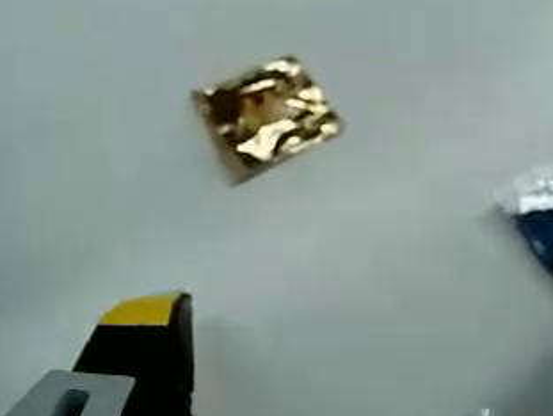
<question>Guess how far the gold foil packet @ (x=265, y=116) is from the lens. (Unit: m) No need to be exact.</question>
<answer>Around 0.19 meters.</answer>
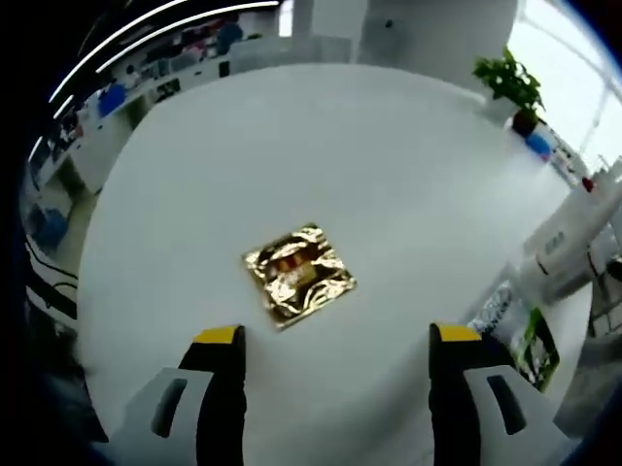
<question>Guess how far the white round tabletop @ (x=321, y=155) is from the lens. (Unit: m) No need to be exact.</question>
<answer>Around 0.22 meters.</answer>
